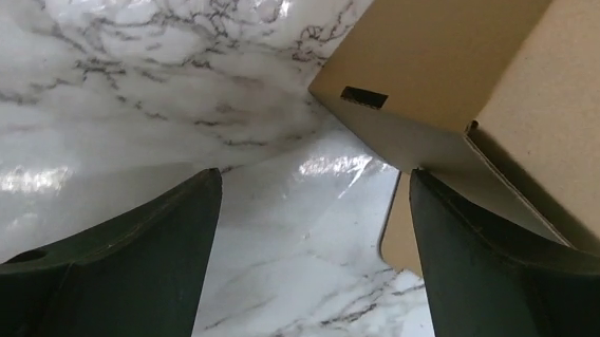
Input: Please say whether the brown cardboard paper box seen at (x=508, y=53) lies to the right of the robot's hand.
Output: Yes.
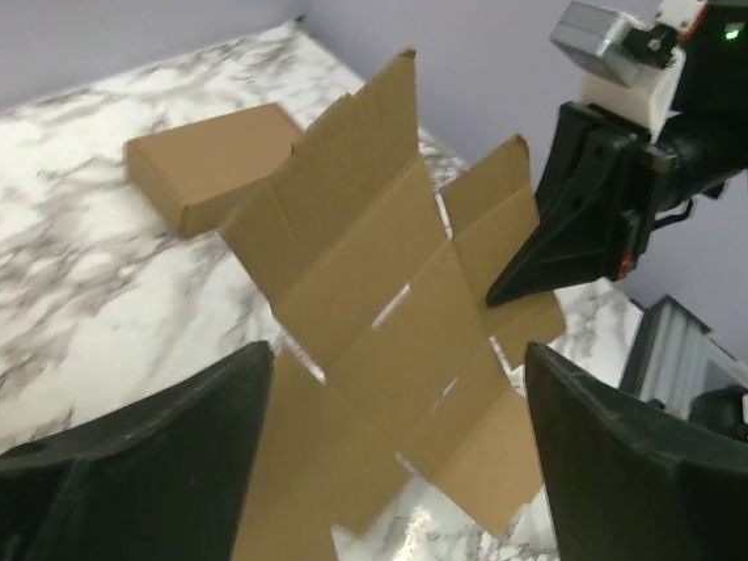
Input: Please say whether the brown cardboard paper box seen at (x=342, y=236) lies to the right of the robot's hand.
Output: No.
